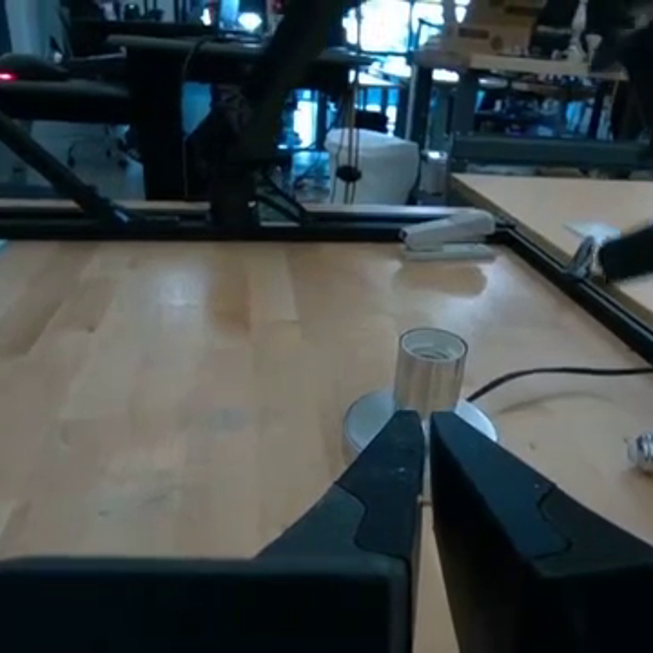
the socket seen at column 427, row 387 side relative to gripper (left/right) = Right.
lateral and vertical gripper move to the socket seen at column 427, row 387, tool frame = Right 2.5 cm, then down 9.7 cm.
